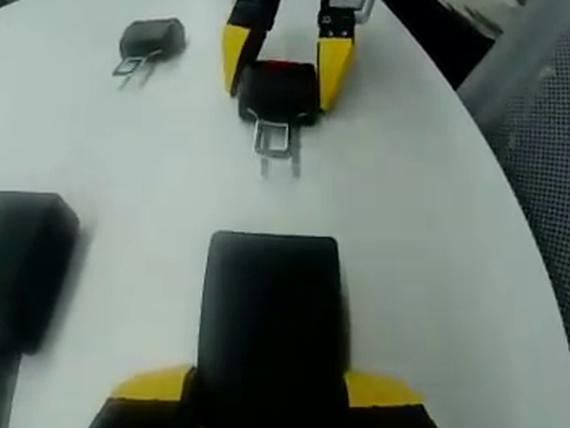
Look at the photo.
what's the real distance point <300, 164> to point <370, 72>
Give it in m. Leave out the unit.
0.135
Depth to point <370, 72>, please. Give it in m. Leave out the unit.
0.269
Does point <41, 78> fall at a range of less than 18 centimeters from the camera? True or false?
false
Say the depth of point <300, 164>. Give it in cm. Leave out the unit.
19.5
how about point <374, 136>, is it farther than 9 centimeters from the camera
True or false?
true
